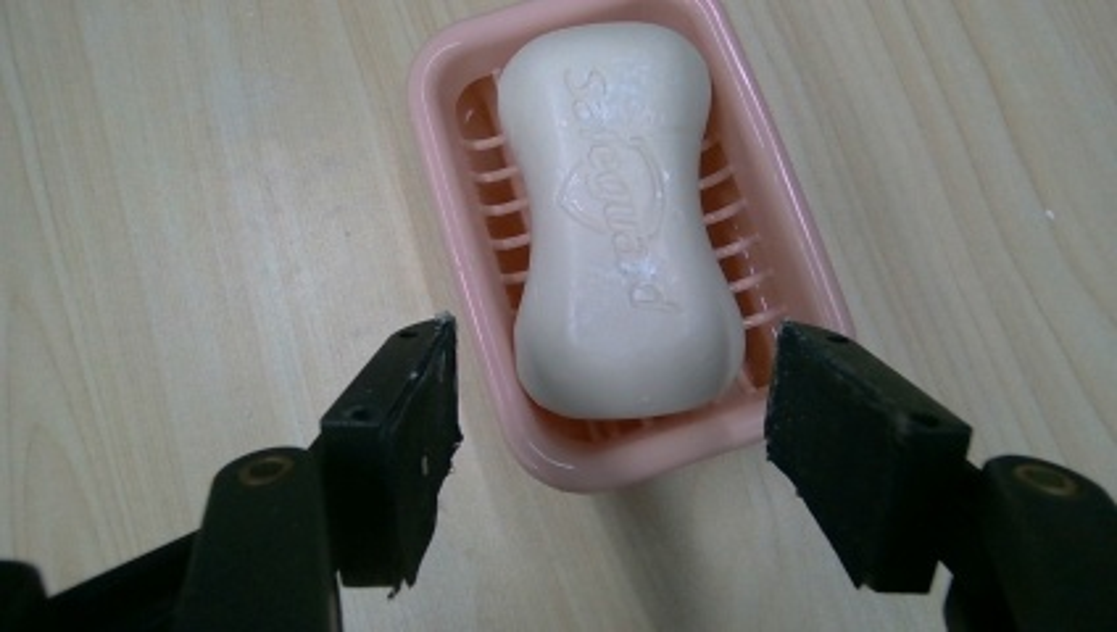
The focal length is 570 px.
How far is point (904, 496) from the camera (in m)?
0.068
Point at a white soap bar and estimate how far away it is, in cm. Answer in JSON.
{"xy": [630, 335], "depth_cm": 11.7}
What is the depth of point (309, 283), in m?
0.171
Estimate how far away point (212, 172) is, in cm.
17.7
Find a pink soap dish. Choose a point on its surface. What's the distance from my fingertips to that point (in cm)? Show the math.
Where the fingertips would meet: pixel (602, 349), depth ≈ 11.2 cm
Pink soap dish: pixel (583, 454), depth ≈ 12.9 cm
Forward = object depth - fingertip depth = 12.9 - 11.2 = 1.7 cm
Right of the fingertips ≈ -0.3 cm
Down from the fingertips ≈ 2.5 cm
Total distance = √(forward² + right² + down²) = √(1.7² + (-0.3)² + 2.5²) = 3.0 cm
